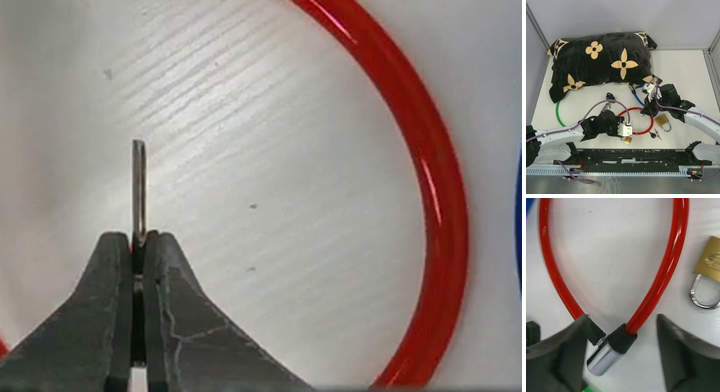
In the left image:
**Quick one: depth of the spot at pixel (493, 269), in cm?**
24.7

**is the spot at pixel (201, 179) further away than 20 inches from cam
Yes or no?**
no

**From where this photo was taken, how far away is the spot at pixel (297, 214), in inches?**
10.1

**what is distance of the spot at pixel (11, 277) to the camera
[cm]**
26.9

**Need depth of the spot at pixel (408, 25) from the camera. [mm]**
254

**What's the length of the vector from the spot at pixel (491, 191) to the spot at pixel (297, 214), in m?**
0.060

